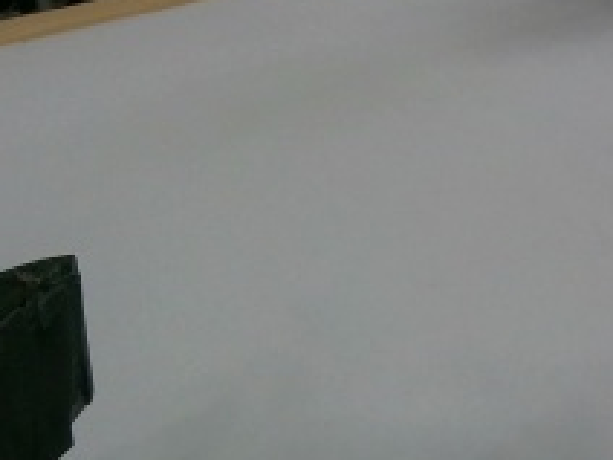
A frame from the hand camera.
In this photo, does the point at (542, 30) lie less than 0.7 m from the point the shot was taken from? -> Yes
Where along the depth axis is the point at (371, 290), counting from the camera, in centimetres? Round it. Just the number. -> 21
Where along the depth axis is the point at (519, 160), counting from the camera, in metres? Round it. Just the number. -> 0.27
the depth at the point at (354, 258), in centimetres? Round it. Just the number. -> 22
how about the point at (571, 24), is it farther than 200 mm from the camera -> Yes
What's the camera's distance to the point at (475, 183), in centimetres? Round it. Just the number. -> 26
